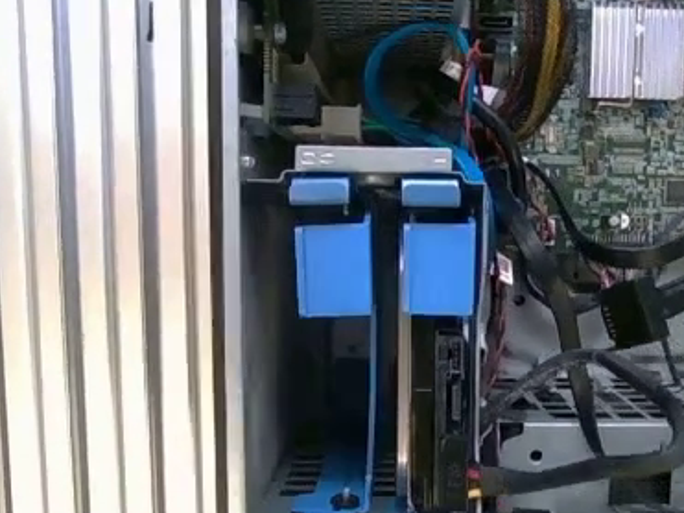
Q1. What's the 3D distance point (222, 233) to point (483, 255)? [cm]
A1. 7.4 cm

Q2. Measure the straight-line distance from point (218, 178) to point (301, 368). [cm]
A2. 12.8 cm

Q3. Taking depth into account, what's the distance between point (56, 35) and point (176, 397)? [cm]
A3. 18.5 cm

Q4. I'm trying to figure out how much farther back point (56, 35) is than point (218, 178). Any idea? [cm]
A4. 17.0 cm

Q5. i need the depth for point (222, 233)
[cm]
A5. 20.5 cm

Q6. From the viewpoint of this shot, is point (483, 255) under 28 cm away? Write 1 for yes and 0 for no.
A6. 1

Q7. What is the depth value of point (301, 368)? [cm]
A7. 31.2 cm

